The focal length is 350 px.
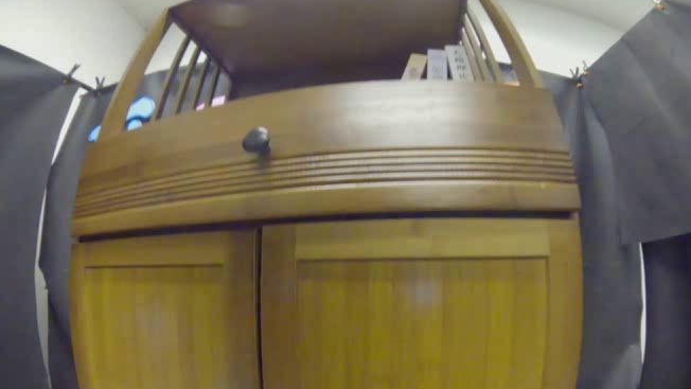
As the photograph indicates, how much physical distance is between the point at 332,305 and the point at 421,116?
7.94 inches

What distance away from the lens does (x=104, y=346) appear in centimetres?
27.0

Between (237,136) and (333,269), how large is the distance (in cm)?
17.7

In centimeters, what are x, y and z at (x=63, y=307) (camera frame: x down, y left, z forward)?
(29.1, 80.9, 66.9)

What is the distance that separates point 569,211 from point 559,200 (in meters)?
0.02

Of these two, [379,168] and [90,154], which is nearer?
[379,168]

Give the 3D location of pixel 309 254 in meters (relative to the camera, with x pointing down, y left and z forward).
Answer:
(0.054, 0.028, 0.265)

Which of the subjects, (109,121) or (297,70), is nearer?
(109,121)

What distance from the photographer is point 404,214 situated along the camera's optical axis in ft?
0.88

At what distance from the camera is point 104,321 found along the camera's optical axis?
27.9cm

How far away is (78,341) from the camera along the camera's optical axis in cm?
27.5

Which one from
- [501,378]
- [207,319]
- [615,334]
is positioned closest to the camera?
[501,378]

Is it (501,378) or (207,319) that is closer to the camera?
(501,378)

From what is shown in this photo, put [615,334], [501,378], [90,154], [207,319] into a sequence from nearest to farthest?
[501,378]
[207,319]
[90,154]
[615,334]

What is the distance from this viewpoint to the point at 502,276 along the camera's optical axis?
0.23 m

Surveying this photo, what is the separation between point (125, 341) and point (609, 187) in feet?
4.09

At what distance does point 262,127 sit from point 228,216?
10.3 centimetres

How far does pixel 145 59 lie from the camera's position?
0.49 metres

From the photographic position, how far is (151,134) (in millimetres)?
351

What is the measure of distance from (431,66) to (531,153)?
1.371ft

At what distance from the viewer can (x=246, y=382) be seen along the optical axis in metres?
0.24

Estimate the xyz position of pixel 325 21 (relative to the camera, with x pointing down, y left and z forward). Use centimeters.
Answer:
(-44.5, 4.3, 67.0)

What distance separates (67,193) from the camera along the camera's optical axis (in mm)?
782
